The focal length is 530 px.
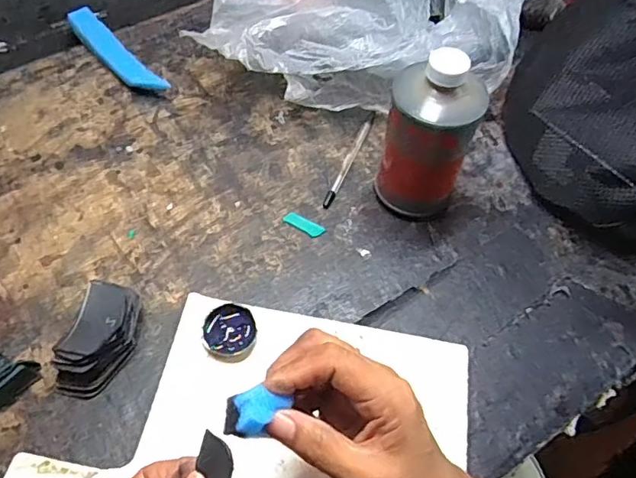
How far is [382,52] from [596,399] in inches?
13.71

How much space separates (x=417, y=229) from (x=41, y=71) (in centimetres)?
45.7

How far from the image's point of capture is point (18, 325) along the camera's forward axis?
1.409 feet

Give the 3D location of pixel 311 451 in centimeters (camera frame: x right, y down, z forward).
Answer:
(-0.3, 10.5, 26.5)

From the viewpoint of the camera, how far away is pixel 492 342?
437 millimetres

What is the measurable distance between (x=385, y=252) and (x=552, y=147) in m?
0.191

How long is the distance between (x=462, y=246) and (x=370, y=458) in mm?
266

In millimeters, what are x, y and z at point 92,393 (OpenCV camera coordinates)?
(-171, 116, 400)

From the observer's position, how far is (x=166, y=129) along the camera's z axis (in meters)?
0.552

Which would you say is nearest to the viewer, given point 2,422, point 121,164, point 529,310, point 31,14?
point 2,422

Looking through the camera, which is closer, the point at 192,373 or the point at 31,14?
the point at 192,373

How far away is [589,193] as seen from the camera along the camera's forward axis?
474 mm

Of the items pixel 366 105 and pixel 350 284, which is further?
pixel 366 105

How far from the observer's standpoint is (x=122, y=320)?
0.391 m

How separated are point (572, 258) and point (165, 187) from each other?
0.384 meters

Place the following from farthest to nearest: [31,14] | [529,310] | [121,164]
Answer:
[31,14] > [121,164] > [529,310]

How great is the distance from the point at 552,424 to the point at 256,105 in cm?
41.2

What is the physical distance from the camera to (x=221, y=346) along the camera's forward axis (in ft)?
1.293

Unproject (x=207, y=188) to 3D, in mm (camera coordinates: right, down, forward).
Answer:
(-108, -49, 513)

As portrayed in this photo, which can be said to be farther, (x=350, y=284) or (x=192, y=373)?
(x=350, y=284)

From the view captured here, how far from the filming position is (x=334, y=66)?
0.476m

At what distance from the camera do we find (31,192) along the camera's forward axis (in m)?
0.500

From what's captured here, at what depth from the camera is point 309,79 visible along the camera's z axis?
1.774 feet
